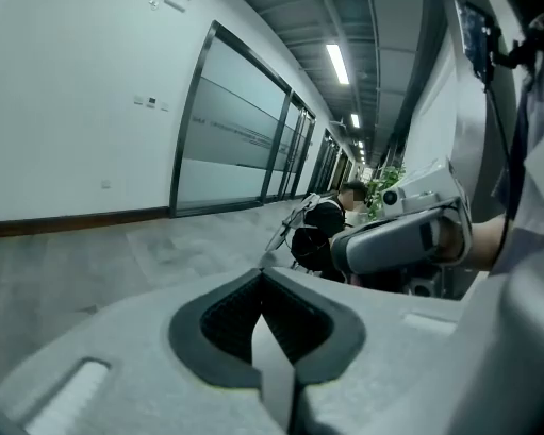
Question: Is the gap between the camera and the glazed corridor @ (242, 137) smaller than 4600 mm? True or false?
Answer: True.

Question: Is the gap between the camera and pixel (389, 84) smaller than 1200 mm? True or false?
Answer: False.

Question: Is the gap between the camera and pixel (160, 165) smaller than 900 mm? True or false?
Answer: False.

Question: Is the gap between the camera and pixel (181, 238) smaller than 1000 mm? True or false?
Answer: False.

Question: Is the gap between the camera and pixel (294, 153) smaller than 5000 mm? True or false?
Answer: True.

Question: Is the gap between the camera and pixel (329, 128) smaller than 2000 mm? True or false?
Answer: False.

